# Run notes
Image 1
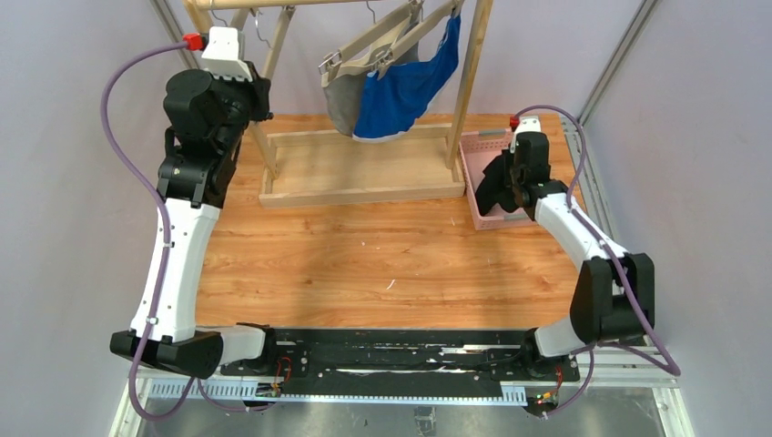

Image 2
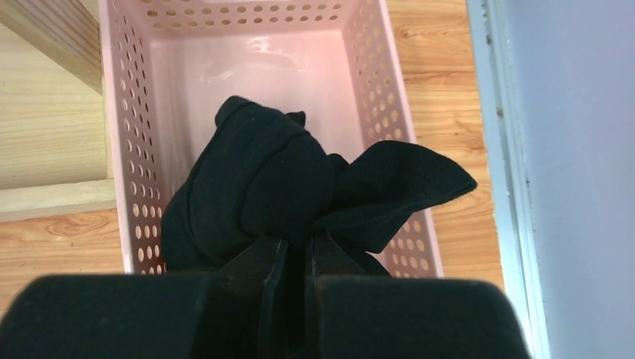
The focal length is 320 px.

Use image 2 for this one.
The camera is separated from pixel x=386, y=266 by 308 mm.
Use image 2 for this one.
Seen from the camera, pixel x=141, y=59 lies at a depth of 275 mm.
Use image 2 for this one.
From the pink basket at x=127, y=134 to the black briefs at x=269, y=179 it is 150 mm.
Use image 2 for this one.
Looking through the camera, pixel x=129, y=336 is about 30 mm away.
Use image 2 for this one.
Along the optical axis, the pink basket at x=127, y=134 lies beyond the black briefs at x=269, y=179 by 97 mm.
